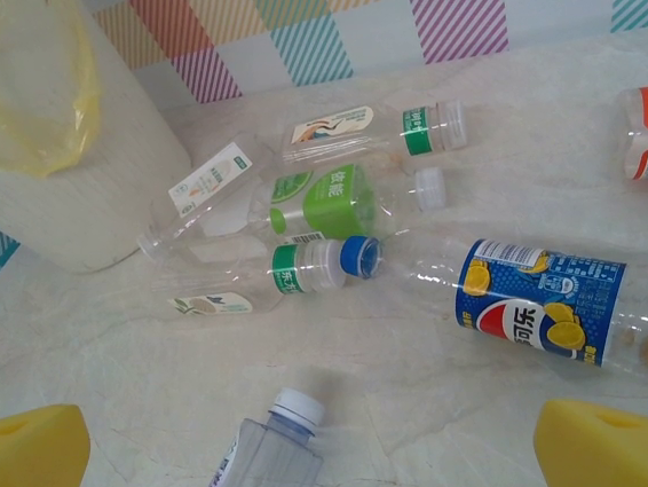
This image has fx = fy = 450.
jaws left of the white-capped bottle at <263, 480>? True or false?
False.
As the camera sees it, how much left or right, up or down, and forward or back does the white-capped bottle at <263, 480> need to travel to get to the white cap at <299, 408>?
0.020 meters to the right / 0.033 meters up / 0.023 meters forward.
